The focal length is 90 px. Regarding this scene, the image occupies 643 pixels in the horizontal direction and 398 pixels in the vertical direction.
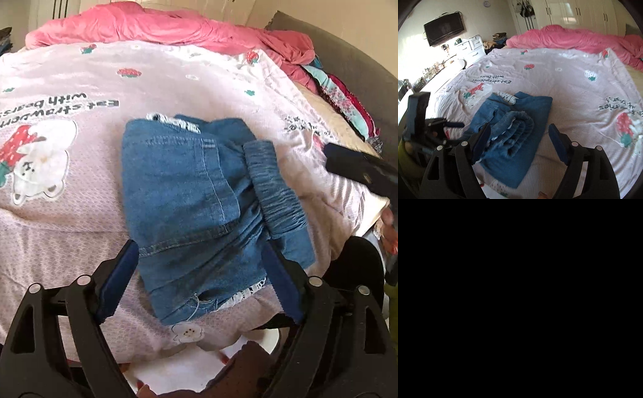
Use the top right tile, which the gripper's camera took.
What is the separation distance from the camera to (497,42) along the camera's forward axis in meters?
1.957

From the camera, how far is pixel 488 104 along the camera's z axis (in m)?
0.236

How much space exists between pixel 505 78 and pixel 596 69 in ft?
1.453

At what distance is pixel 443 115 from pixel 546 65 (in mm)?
562

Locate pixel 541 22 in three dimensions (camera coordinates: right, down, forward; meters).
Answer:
(0.606, -2.141, 1.863)

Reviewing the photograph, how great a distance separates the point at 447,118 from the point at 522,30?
365.5 centimetres

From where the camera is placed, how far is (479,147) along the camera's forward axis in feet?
0.248

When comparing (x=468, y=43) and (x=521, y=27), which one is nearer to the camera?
(x=468, y=43)

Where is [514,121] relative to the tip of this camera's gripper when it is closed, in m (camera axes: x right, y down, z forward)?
(-0.011, 0.003, 0.049)

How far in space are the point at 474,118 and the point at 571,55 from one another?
596mm

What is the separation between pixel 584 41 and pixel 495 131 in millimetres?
838

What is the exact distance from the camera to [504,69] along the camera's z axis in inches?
18.91

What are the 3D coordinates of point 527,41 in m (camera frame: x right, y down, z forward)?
(0.074, -0.540, 0.726)

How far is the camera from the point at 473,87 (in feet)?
1.429

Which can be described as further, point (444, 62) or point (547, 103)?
point (444, 62)

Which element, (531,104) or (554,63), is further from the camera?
(554,63)

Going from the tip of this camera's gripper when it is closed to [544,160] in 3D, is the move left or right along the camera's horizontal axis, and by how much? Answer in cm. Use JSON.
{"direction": "right", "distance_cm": 4.5}

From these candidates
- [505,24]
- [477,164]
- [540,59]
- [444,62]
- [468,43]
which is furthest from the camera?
[505,24]

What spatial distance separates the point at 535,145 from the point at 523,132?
0.038 meters

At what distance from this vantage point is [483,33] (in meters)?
1.709

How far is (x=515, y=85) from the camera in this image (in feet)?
1.184

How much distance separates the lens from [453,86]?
51.6cm

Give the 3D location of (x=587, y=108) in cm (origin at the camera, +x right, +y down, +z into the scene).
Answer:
(18.7, 2.2, 20.8)

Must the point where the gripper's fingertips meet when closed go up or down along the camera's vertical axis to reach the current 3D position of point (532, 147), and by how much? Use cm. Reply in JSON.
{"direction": "down", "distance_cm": 5.6}

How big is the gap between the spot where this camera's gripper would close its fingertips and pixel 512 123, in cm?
4.7

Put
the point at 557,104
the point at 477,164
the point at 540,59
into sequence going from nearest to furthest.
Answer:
the point at 477,164 → the point at 557,104 → the point at 540,59

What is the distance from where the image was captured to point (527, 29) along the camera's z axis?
2691 millimetres
